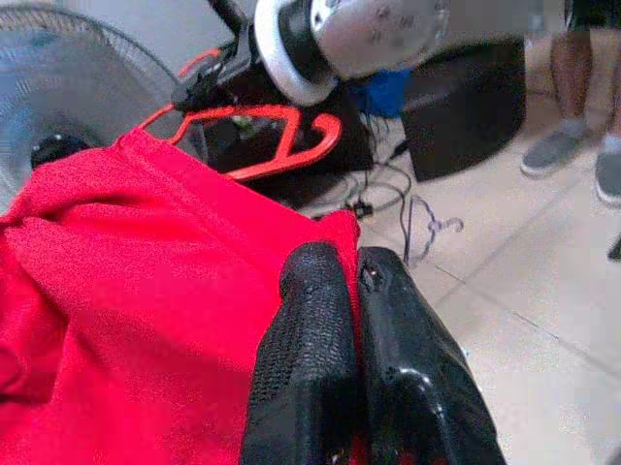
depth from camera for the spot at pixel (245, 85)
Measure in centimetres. 23.6 cm.
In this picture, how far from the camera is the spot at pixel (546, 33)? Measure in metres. 0.198 m.
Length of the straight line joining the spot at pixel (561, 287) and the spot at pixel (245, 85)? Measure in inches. 38.4 in.
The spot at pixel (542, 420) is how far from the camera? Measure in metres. 0.766 m.
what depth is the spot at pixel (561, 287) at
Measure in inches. 37.1 in.
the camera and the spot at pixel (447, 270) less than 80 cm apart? No.
